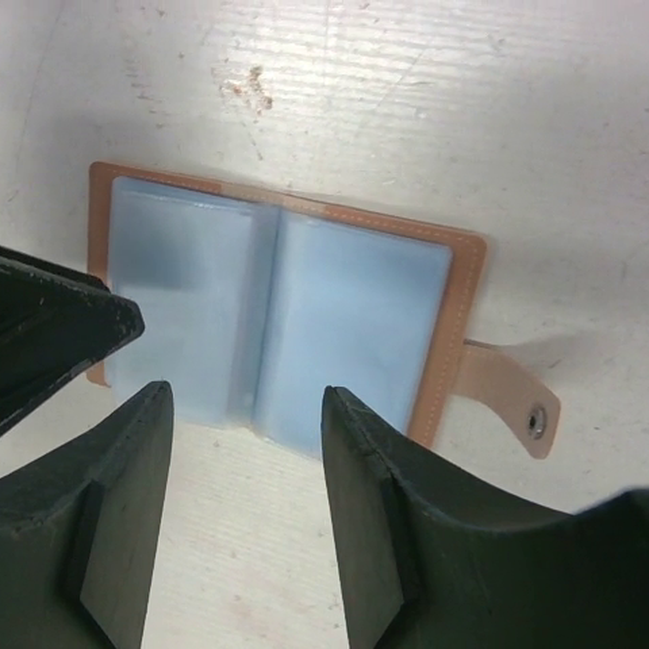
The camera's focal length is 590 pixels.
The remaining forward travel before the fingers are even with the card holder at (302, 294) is 2.9 inches.
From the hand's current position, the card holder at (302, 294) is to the right.
